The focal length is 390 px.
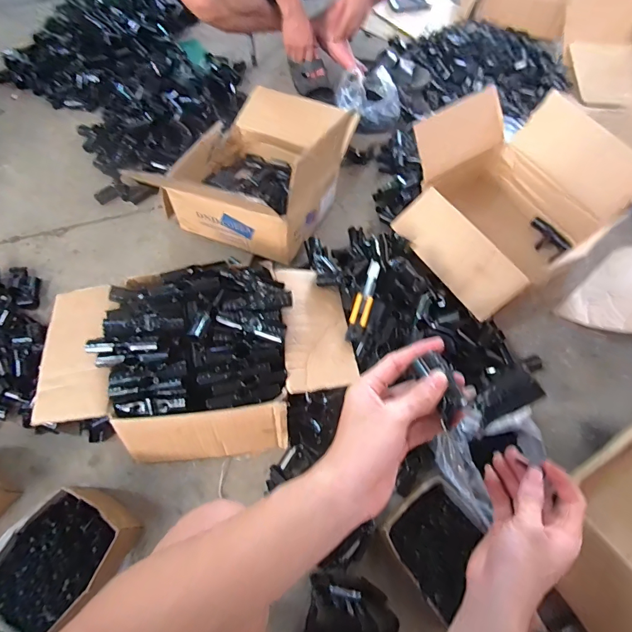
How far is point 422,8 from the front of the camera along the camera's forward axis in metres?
1.571

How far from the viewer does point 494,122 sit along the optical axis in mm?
944

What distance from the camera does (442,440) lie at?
713 mm

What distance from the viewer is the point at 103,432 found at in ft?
2.574

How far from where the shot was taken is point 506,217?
1.071 metres

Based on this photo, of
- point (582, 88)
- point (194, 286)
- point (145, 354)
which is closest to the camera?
point (145, 354)

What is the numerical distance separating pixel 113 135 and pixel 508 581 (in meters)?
1.235

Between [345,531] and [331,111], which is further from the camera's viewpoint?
[331,111]

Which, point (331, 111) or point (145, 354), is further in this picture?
point (331, 111)

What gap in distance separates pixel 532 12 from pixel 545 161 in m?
0.899

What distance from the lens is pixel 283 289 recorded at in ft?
2.572

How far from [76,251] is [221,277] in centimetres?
46.1

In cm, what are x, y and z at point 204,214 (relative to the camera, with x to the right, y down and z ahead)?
(-25.6, -23.3, 90.1)

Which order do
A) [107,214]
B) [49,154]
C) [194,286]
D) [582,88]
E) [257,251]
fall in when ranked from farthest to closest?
[582,88] > [49,154] > [107,214] > [257,251] > [194,286]

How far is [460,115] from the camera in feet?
2.873

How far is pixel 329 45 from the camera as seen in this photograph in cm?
126.4

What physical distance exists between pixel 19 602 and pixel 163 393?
14.40 inches

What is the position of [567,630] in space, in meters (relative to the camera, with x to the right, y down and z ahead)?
(0.414, 0.517, 0.647)

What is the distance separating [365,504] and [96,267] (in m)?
0.916

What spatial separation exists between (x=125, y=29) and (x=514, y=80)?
4.285 feet

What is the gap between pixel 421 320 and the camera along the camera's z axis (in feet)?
2.526

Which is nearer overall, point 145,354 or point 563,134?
point 145,354

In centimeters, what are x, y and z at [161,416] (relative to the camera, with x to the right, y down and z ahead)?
(-27.0, 17.6, 68.6)
